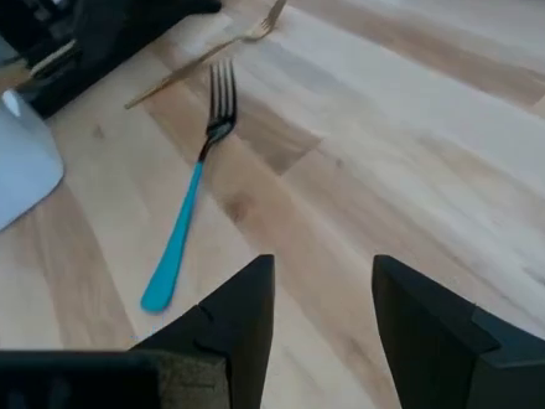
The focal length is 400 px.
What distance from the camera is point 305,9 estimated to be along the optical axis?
38.1cm

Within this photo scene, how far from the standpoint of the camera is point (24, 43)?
2.558ft

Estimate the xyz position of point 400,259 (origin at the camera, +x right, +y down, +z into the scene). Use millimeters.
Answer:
(67, 29, 208)

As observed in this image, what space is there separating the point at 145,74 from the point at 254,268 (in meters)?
0.381

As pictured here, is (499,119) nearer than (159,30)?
Yes

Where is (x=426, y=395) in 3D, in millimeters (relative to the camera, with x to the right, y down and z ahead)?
(28, 35, 73)

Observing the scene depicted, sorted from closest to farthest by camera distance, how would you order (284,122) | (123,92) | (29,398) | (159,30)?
(29,398) < (284,122) < (123,92) < (159,30)

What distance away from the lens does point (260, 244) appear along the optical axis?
0.810 ft

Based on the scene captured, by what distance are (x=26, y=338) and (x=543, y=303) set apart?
1.003ft

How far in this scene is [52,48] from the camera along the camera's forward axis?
1.642ft

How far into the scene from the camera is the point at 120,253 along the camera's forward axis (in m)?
0.288

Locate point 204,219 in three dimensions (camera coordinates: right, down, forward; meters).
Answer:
(-0.046, 0.010, 0.276)

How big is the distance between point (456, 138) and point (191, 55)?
0.282m

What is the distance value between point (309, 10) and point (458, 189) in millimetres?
247

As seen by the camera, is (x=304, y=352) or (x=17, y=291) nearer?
(x=304, y=352)

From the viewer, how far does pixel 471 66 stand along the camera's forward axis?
10.42 inches

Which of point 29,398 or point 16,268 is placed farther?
point 16,268

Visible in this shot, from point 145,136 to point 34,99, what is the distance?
0.168 m

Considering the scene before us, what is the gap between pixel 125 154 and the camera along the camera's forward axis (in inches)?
13.94

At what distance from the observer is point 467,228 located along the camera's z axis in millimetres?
204

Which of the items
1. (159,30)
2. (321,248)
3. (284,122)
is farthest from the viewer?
(159,30)

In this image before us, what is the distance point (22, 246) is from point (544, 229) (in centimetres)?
36.6

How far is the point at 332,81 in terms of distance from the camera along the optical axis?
308mm
